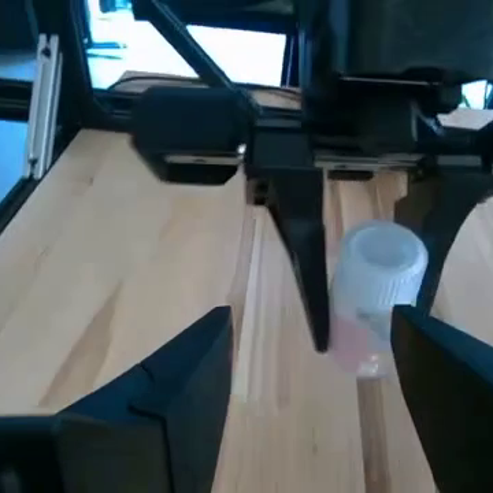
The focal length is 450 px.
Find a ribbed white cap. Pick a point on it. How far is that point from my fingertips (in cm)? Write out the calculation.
Where the fingertips would meet: pixel (320, 323), depth ≈ 10.9 cm
Ribbed white cap: pixel (382, 260), depth ≈ 17.2 cm
Forward = object depth − fingertip depth = 17.2 − 10.9 = 6.3 cm
Right of the fingertips ≈ 3.0 cm
Down from the fingertips ≈ -1.3 cm
Distance = √(forward² + right² + down²) = √(6.3² + 3.0² + (-1.3)²) = 7.1 cm
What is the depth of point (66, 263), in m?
0.378
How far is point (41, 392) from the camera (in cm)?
29.2
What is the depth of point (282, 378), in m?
0.318
